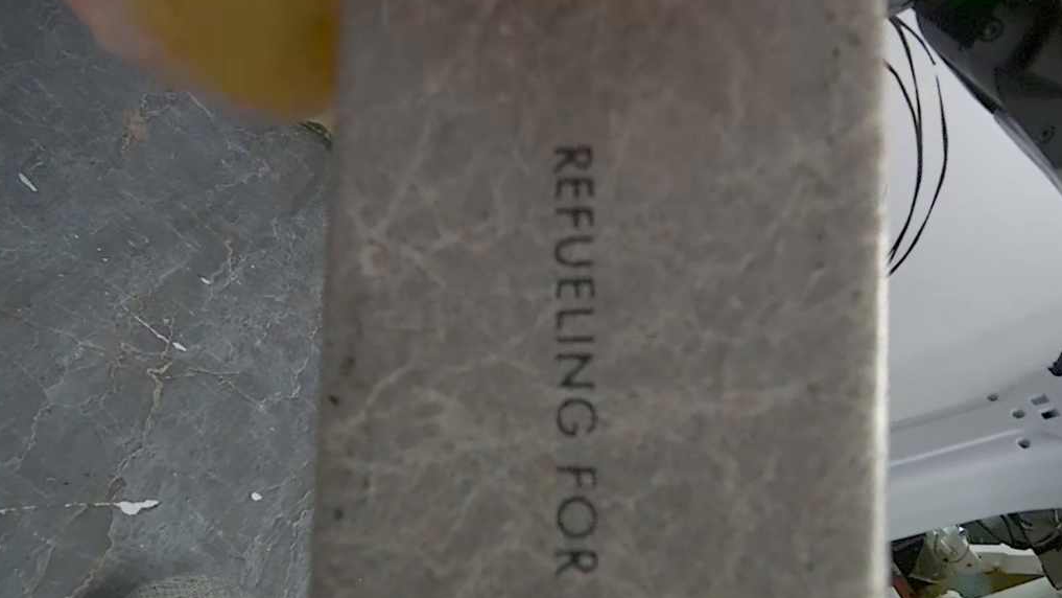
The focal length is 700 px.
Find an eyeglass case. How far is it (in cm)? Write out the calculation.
Location: (596, 464)
Endpoints: (320, 392), (883, 384)
Span in pixels = sqrt((883 - 320)^2 + (392 - 384)^2) = 563 px
Physical span: about 6.2 cm
Depth = focal length * physical span / span in pixels = 700 * 6.2 / 563 = 7.7 cm
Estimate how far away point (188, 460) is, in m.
0.314
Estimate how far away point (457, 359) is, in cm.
7.7
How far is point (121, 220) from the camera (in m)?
0.348
